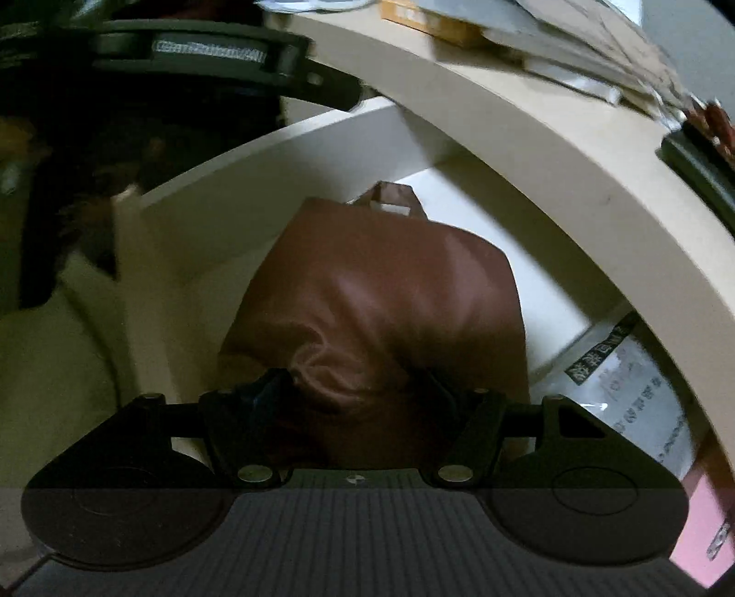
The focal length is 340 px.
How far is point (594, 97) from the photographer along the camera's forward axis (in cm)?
17.1

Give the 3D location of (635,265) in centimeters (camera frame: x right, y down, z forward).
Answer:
(14.1, -1.3, 12.8)

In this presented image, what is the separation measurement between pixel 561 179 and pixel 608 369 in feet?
0.36

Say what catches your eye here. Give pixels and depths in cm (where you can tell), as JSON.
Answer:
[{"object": "labelled packet", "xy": [639, 381], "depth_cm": 14.4}, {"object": "open white drawer", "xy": [216, 193], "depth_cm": 22.9}, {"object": "brown leather bag", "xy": [381, 294]}]

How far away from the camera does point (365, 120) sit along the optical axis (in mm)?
249

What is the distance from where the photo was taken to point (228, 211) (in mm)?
246

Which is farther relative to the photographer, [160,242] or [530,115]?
[160,242]

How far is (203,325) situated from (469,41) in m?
0.30

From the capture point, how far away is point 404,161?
0.31 metres

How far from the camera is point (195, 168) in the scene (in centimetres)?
21.5

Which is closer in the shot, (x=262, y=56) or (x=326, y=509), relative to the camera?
(x=326, y=509)

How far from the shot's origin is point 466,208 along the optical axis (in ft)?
0.98

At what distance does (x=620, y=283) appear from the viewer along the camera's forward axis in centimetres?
14.1

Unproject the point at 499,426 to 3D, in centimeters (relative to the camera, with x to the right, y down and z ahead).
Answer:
(3.5, 3.3, 7.4)

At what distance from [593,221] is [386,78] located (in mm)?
190

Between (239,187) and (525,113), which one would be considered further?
(239,187)

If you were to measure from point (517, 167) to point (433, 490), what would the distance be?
18.3 centimetres

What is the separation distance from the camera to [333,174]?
27.7 centimetres
